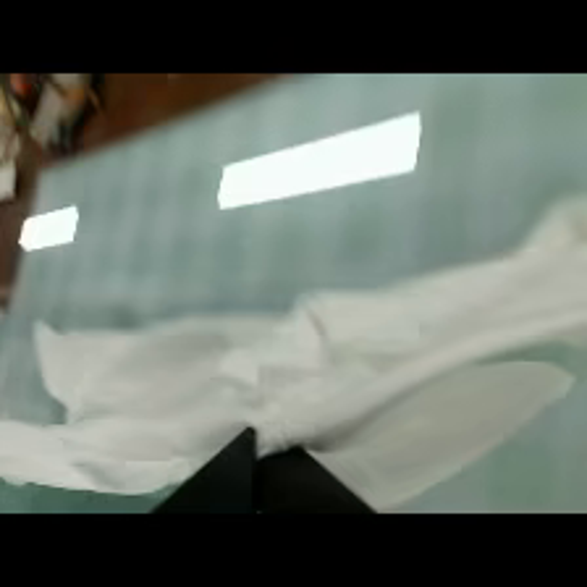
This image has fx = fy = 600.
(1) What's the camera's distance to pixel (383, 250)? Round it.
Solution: Somewhere near 0.49 m.
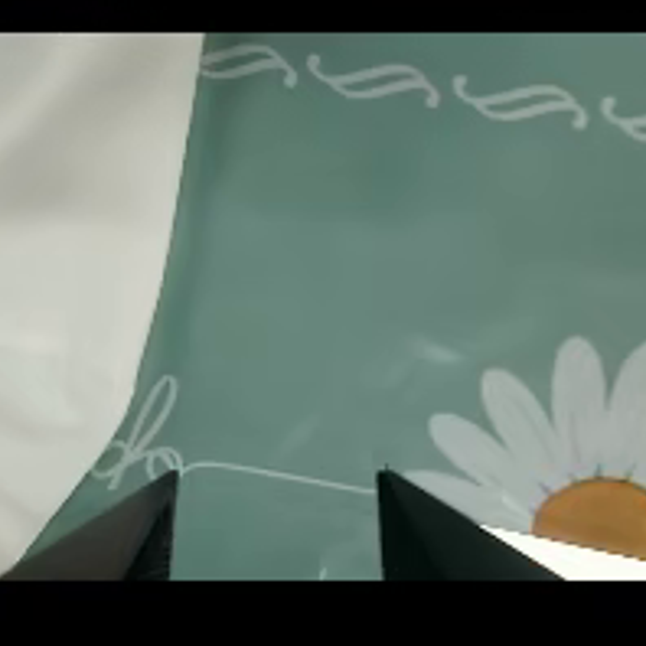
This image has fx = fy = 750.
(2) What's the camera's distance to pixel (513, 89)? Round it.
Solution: Somewhere near 0.19 m.
